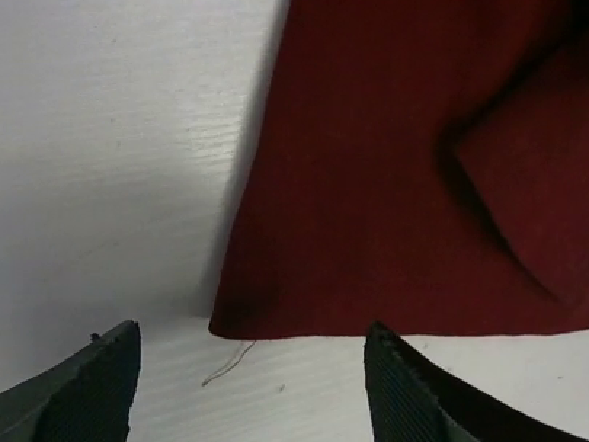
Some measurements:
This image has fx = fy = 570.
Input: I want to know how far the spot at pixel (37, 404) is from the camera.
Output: ~83 millimetres.
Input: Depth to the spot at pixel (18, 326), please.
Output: ~139 millimetres.
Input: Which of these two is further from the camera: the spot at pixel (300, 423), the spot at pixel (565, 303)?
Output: The spot at pixel (565, 303).
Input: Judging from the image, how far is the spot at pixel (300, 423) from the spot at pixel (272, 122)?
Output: ~108 millimetres.
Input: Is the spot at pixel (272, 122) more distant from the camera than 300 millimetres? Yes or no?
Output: No.
